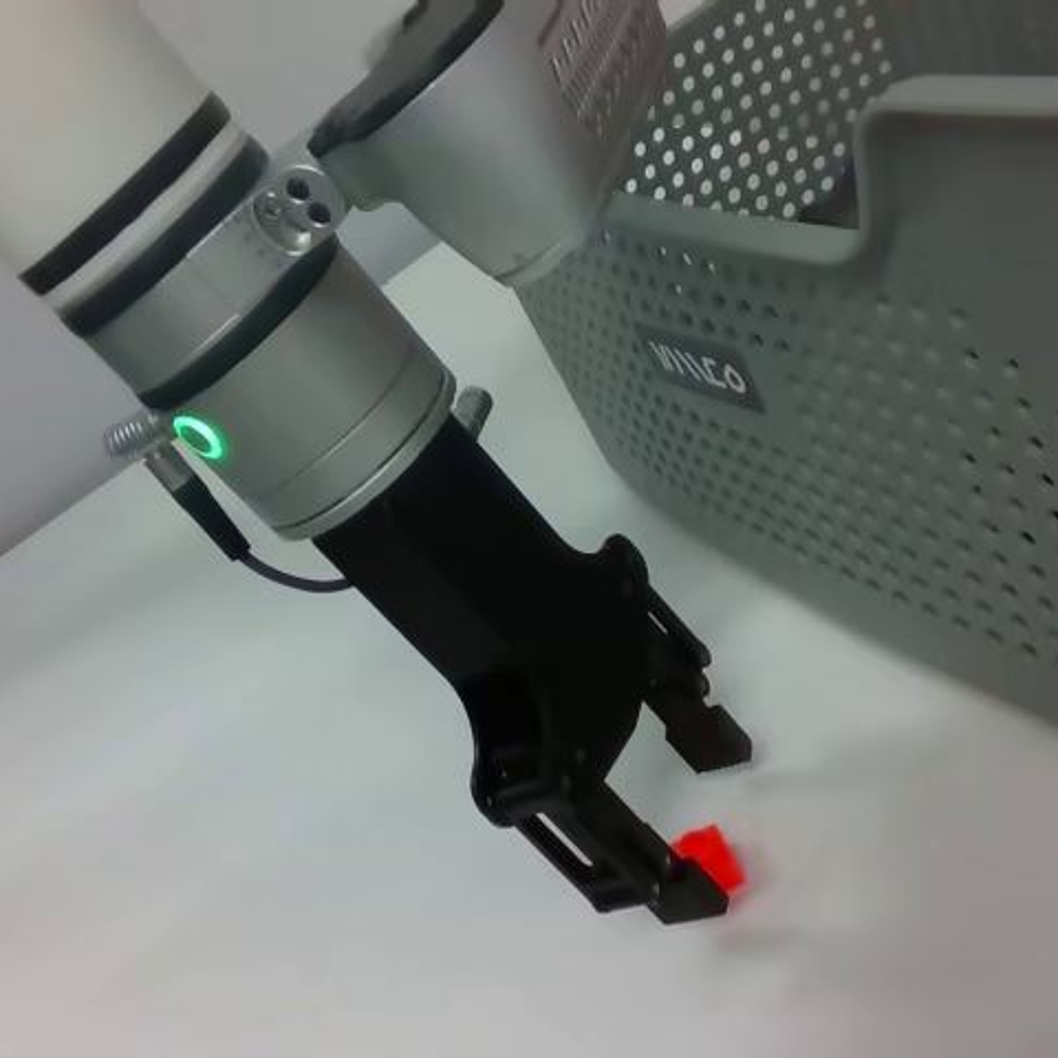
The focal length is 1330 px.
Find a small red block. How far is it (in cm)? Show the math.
Position in the image: (706, 862)
Edges: (686, 831), (746, 882)
Apparent size = √((746 − 686)² + (882 − 831)²) = 79 px
Real size ≈ 2.1 cm
Distance = focal length × real size ÷ apparent size = 1330 × 2.1 ÷ 79 = 35.4 cm
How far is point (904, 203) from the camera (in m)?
0.261
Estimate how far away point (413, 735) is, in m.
0.496
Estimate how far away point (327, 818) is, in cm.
48.4
